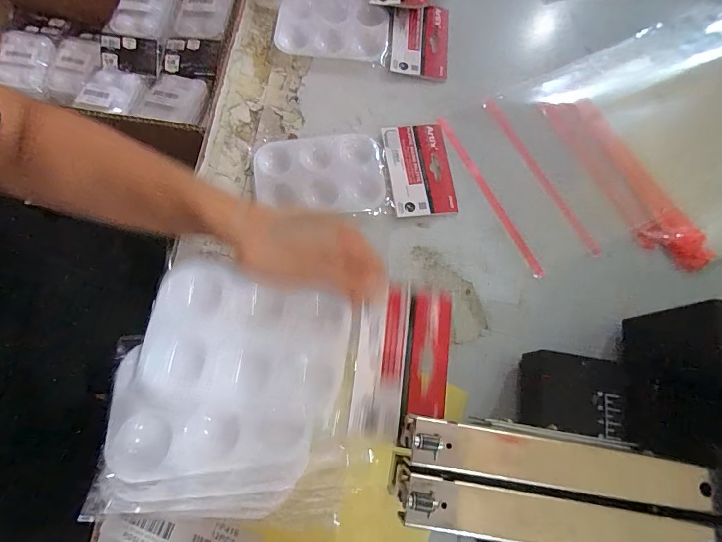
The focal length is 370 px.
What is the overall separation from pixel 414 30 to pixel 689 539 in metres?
0.489

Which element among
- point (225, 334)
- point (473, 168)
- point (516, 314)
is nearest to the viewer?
point (225, 334)

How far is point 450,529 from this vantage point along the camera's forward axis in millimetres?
196

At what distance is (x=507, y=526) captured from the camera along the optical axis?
19.9 centimetres

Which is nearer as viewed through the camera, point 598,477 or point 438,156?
point 598,477

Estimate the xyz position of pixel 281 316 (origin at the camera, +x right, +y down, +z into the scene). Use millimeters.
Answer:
(-51, 30, 242)

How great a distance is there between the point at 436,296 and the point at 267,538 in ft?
0.746

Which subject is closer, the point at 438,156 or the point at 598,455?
the point at 598,455

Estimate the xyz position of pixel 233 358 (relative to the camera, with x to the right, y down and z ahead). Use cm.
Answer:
(-8.0, 5.5, 23.4)

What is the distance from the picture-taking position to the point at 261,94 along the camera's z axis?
40.3 centimetres

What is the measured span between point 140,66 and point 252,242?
2.032 feet

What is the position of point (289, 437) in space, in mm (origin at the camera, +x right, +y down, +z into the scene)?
(-45, 104, 233)

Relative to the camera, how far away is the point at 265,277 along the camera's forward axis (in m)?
0.242

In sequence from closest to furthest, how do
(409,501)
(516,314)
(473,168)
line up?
(409,501), (516,314), (473,168)

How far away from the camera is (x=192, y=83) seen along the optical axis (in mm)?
620

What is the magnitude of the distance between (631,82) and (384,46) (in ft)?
1.022

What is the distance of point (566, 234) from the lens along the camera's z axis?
368 mm

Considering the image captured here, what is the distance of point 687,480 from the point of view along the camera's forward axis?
0.707 feet

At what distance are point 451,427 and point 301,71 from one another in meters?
0.388

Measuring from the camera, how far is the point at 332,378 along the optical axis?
0.241 meters

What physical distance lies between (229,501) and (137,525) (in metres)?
0.115

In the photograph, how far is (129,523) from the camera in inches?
11.30

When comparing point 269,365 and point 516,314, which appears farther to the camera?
point 516,314
